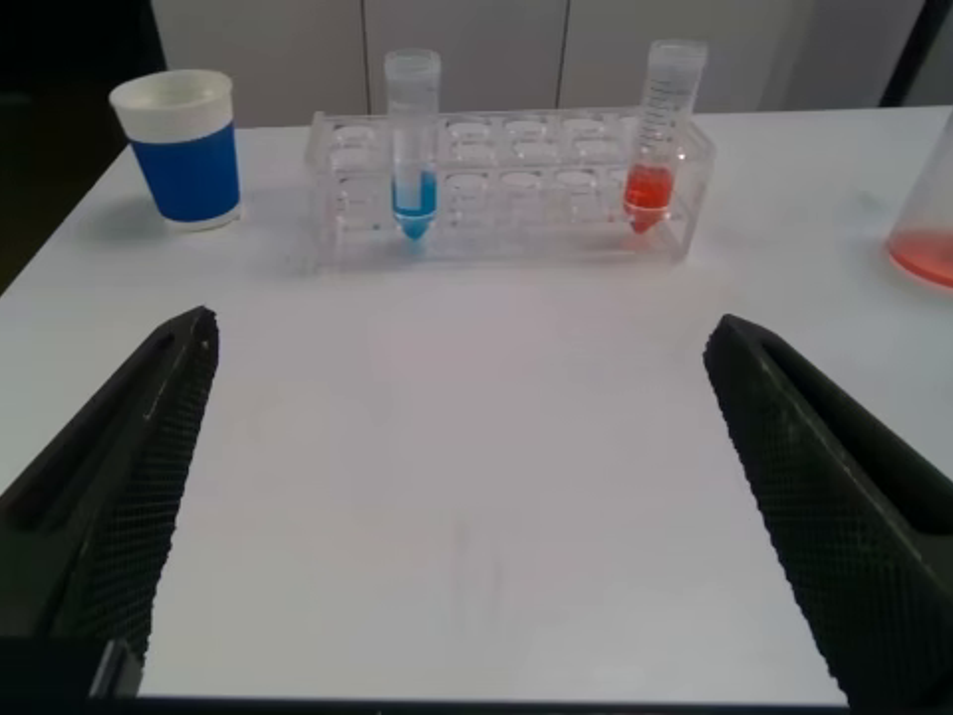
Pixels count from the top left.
how wide the blue paper cup is? Measure in m.
Answer: 0.062
Before I go further, how long is the blue paper cup? Measure in m.
Answer: 0.108
Could you estimate how far the blue paper cup is from the camera? Measure in m.
Answer: 0.422
